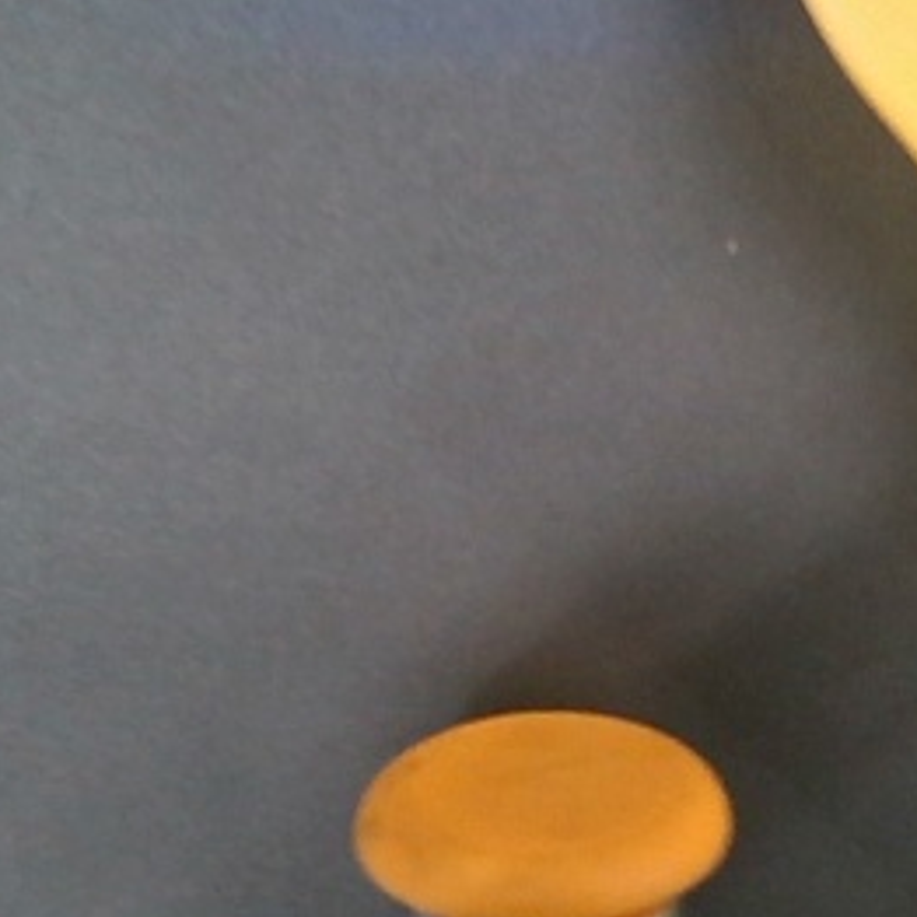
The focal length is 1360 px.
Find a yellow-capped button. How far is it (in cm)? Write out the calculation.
Pixel: (540, 831)
Opposite edges: (355, 831), (729, 831)
Apparent size = 729 - 355 = 374 px
Physical size ~ 3.8 cm
Depth = focal length * physical size / apparent size = 1360 * 3.8 / 374 = 13.8 cm
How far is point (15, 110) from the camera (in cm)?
13.1
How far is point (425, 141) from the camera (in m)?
0.13
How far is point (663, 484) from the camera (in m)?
0.15
